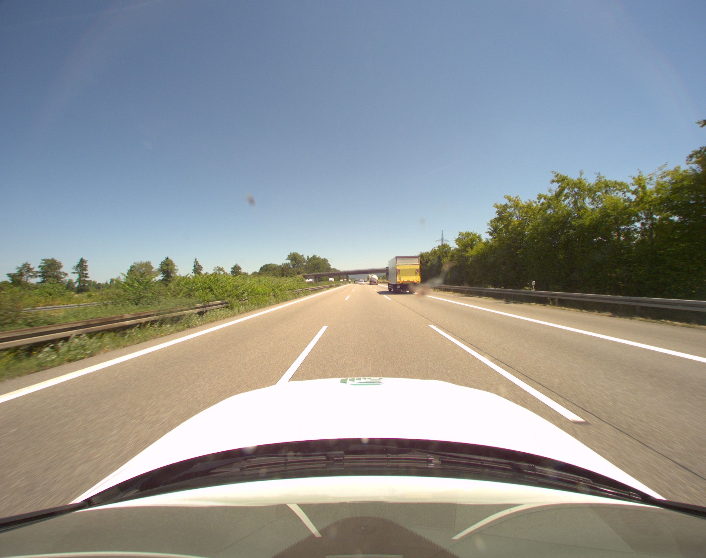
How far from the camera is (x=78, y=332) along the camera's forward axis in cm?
586

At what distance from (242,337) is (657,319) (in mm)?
13247

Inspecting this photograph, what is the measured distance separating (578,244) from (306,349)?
55.5 ft

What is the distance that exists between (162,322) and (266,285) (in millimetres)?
10525

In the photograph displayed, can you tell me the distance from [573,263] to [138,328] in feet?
69.7

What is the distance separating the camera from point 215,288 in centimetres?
1314

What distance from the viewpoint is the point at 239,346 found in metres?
6.20

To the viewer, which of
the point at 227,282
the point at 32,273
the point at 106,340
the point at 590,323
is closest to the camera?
the point at 106,340

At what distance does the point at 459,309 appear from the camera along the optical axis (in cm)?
1305

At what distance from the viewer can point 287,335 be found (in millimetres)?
7331

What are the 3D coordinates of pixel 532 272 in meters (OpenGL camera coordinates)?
(13.08, 0.37, -19.74)

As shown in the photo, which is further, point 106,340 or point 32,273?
point 32,273

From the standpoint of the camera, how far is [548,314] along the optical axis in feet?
35.2

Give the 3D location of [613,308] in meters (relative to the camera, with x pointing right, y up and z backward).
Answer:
(12.30, -1.49, -12.73)

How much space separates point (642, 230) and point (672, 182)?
2189 millimetres

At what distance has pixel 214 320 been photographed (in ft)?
33.6

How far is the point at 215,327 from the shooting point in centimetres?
890

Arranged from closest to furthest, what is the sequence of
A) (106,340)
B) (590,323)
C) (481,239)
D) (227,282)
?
(106,340) < (590,323) < (227,282) < (481,239)

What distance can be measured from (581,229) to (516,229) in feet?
20.4

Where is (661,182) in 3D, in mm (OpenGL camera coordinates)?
(12497, 3845, -10889)

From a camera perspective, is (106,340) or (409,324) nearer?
(106,340)

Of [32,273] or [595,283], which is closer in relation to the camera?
[595,283]

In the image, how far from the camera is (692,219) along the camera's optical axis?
10193mm
